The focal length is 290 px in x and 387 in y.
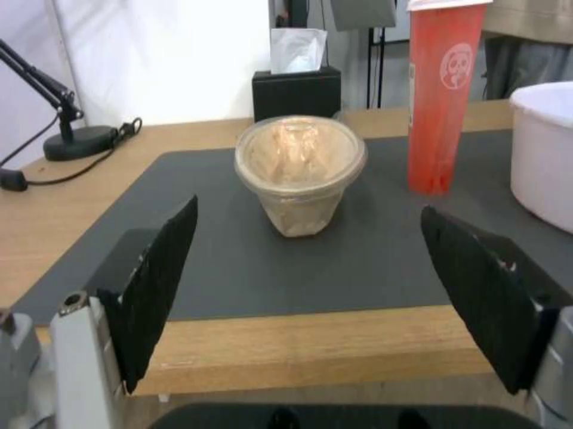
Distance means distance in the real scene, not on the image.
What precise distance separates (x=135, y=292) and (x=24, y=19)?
0.929 m

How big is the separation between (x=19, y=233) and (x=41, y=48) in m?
0.543

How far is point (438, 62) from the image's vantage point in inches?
12.63

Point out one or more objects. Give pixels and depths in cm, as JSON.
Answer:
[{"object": "drink cup", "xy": [444, 96], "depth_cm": 33.1}]

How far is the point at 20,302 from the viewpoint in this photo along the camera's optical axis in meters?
0.273

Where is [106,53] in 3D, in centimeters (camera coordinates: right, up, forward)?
(-46.8, 32.3, 74.7)

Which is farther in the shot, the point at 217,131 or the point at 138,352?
the point at 217,131

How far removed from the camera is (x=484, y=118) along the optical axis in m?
0.646

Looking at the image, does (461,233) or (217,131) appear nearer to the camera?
(461,233)

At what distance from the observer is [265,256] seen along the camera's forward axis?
12.24 inches

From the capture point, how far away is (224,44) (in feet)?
2.431

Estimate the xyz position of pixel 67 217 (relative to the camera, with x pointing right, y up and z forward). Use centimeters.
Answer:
(-31.0, -0.1, 40.5)

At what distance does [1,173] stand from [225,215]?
0.437 metres

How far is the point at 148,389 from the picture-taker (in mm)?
228

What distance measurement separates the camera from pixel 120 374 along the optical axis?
0.263 ft

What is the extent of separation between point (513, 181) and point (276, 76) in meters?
0.448

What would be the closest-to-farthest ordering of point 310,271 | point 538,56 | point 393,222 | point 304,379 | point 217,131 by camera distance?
point 304,379 < point 310,271 < point 393,222 < point 217,131 < point 538,56

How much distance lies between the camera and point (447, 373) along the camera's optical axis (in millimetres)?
221
